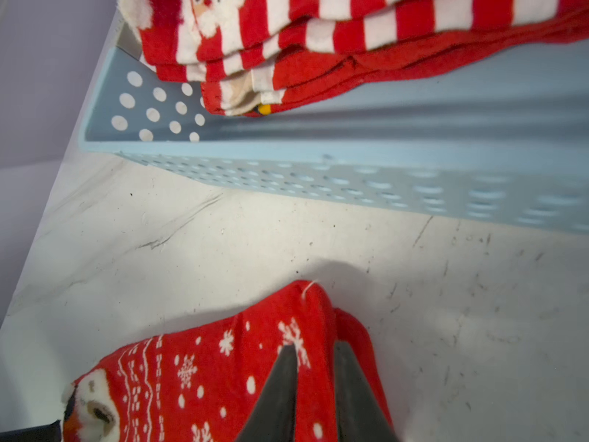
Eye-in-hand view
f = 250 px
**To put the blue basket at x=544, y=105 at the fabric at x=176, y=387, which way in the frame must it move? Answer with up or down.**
down

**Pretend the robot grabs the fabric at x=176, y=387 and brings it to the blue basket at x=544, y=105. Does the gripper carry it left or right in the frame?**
right

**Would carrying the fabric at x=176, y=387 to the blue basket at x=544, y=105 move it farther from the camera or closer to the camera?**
closer

